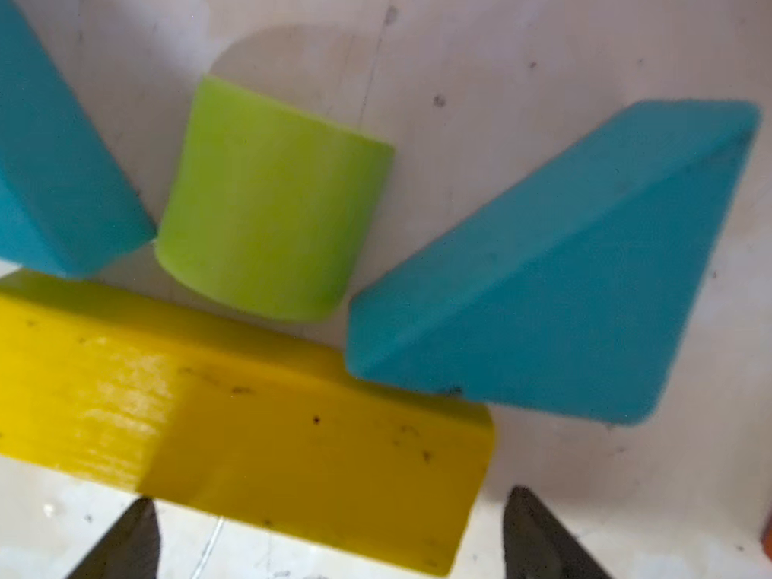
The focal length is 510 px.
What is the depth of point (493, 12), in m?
0.09
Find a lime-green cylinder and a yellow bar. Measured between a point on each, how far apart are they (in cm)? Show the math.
Lime-green cylinder: pixel (271, 203), depth ~ 8.0 cm
Yellow bar: pixel (223, 416), depth ~ 8.7 cm
Offset across the image ~ 3.4 cm
Depth offset = 8.7 - 8.0 = 0.7 cm
Total distance = sqrt(offset across the image**2 + depth offset**2) = sqrt(3.4**2 + 0.7**2) = 3.5 cm
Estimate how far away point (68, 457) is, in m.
0.09
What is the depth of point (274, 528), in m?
0.09
